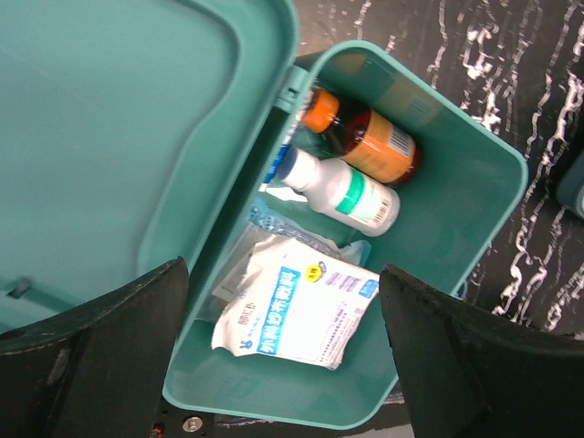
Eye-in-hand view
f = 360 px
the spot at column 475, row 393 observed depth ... 7 cm
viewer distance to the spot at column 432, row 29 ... 29 cm
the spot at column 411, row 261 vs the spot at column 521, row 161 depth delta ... 6 cm
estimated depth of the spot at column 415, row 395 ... 11 cm
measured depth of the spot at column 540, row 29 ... 32 cm
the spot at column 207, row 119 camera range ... 20 cm
